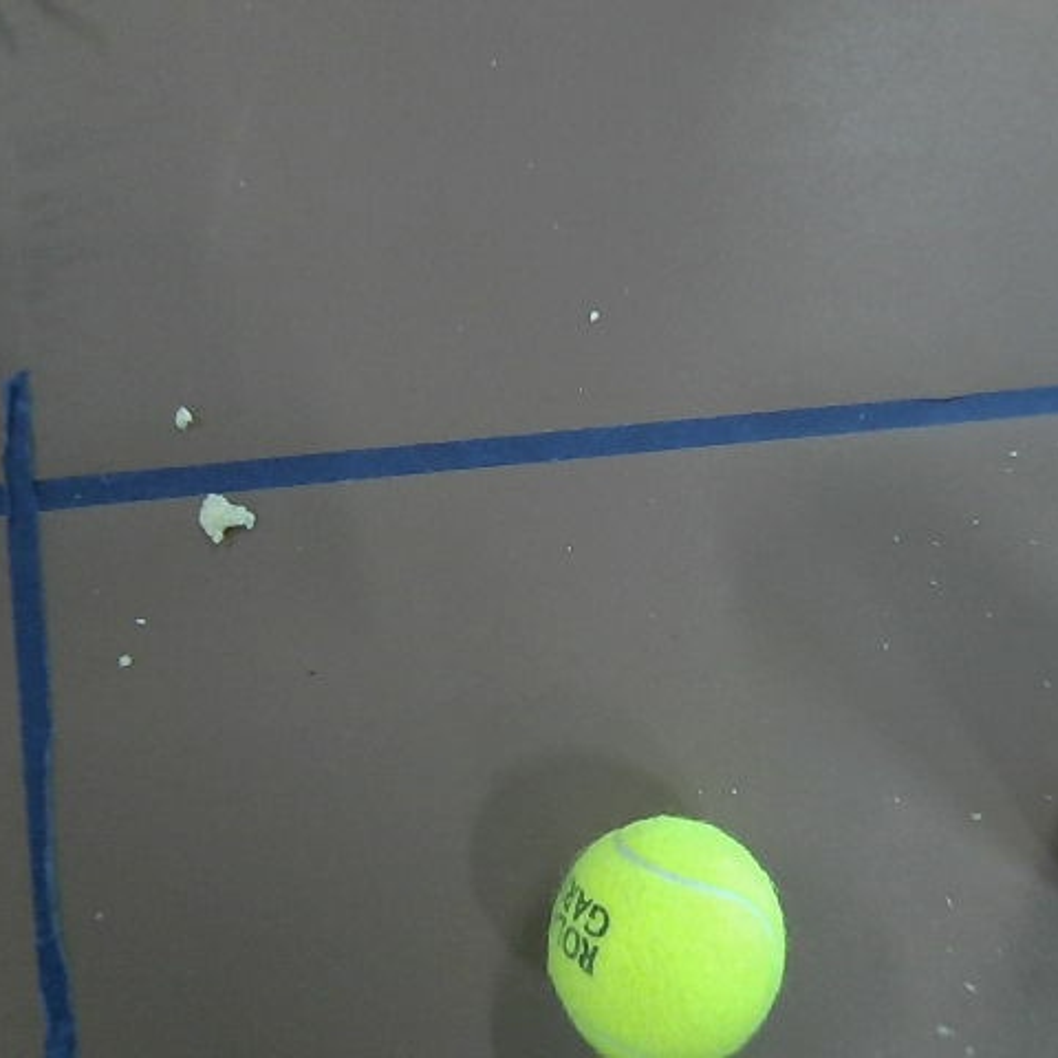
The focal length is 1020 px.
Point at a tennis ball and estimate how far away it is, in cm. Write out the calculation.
Location: (666, 935)
Endpoints: (549, 936), (783, 936)
Size in pixels = 783 - 549 = 234 px
Actual size: about 6.5 cm
Depth = focal length * actual size / size in pixels = 1020 * 6.5 / 234 = 28.3 cm
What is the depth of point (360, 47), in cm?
33.7
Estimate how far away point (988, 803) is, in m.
0.34
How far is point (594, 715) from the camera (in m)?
0.33
